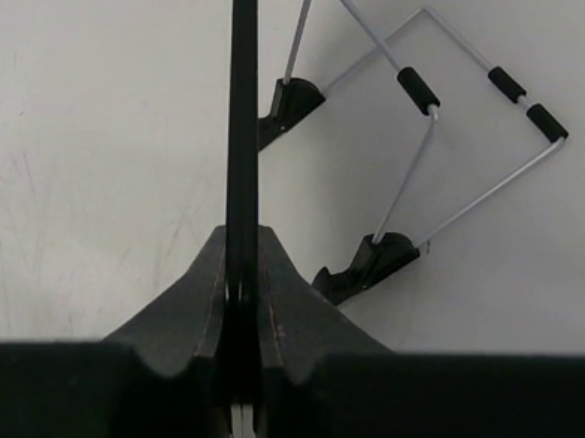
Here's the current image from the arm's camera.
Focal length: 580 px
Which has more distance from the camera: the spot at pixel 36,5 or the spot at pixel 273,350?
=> The spot at pixel 36,5, it's more distant.
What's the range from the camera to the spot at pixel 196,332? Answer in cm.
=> 8.3 centimetres.
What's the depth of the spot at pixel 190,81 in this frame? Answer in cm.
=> The spot at pixel 190,81 sits about 54.6 centimetres away.
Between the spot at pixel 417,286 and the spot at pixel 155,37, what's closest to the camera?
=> The spot at pixel 417,286 is in front.
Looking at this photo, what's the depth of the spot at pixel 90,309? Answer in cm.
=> I'd estimate 51.9 centimetres.
